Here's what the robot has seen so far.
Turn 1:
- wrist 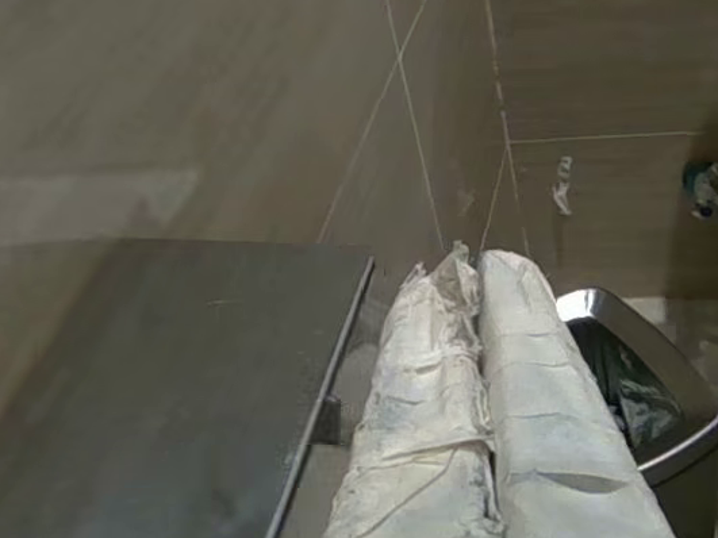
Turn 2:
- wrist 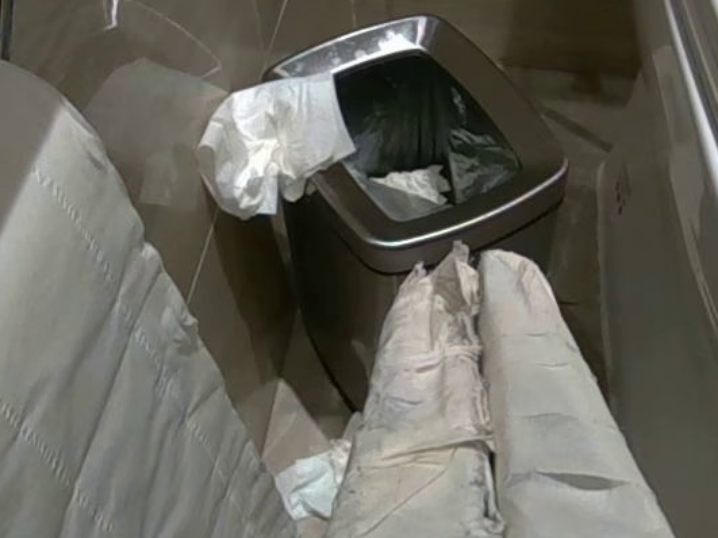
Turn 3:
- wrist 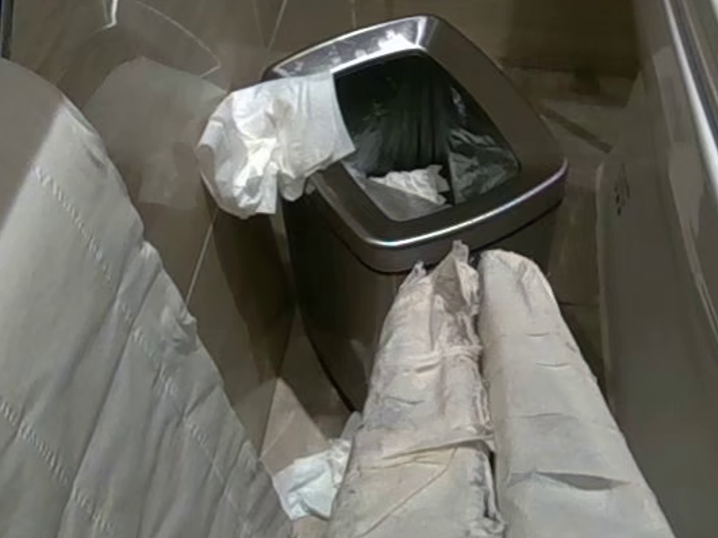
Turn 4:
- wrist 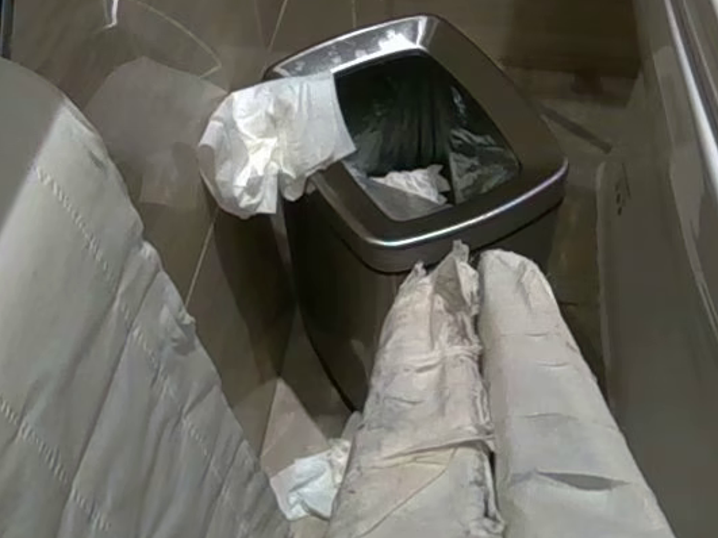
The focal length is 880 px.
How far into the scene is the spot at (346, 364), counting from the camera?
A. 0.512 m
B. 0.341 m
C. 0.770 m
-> C
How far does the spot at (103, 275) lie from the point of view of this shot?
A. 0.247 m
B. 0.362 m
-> A
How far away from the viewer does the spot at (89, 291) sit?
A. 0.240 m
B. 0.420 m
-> A
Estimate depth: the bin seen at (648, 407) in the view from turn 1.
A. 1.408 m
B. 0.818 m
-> B
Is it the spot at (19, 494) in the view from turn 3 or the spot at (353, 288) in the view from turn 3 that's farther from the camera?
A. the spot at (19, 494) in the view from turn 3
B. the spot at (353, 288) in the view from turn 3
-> B
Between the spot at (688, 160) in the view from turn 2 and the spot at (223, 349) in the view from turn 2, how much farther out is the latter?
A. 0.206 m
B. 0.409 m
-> A
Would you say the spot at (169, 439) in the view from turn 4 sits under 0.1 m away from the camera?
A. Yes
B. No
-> B
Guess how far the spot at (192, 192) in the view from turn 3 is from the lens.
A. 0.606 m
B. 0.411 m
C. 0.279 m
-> A
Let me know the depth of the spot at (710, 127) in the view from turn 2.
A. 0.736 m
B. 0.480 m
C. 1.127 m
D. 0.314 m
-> B
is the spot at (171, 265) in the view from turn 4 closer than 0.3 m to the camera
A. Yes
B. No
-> B
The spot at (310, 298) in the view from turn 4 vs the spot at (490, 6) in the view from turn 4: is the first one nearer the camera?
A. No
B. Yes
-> B
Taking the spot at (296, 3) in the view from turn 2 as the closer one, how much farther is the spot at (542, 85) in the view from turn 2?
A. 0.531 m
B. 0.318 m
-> B
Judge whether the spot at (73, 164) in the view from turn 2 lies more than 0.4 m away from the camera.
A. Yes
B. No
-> B
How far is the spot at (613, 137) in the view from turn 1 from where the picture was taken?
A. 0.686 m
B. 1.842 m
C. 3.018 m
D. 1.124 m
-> D
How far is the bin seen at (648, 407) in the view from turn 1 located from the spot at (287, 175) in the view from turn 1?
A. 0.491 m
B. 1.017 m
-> A
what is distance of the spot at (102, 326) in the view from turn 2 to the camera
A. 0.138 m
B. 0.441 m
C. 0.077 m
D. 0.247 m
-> D
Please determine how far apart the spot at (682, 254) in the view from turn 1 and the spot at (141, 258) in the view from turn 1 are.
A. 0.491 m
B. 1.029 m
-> B
